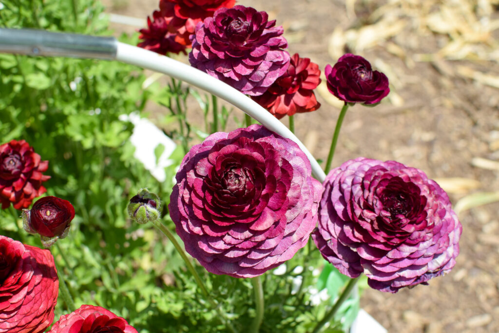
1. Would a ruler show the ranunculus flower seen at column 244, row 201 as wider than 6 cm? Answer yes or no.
yes
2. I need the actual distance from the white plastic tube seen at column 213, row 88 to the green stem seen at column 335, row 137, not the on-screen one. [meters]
approx 0.169 m
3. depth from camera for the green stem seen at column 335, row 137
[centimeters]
Estimated at 58.9 cm.
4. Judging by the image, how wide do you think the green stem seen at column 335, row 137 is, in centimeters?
It measures about 0.4 cm.
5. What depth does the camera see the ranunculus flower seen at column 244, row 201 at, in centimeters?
Roughly 44.5 cm from the viewpoint.
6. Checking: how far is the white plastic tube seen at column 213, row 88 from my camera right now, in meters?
Somewhere near 0.454 m.
